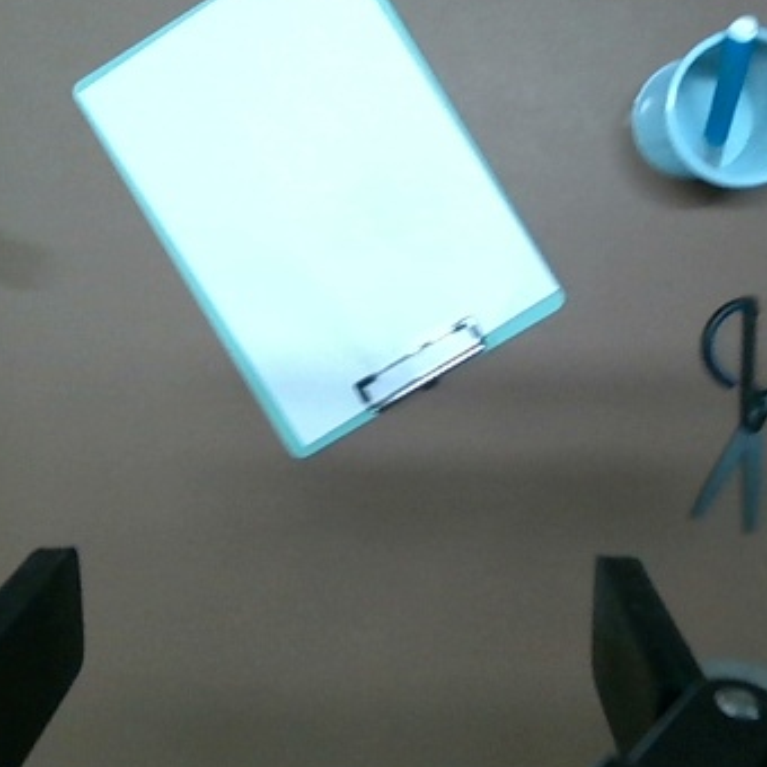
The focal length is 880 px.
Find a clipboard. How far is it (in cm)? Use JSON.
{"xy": [278, 129], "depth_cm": 60.8}
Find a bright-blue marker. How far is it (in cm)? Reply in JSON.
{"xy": [741, 34], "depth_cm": 47.9}
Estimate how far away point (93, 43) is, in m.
0.61
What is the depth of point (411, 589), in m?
0.62
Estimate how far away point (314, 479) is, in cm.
62.3
